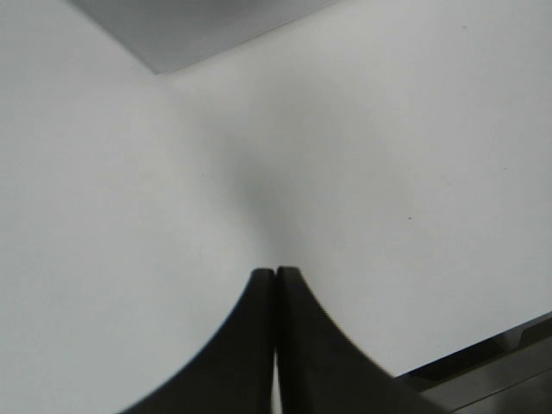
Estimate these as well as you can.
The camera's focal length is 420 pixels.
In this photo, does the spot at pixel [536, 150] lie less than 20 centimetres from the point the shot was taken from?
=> No.
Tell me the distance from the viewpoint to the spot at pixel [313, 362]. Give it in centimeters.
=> 7.3 centimetres.
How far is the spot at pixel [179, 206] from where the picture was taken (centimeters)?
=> 35.6 centimetres.
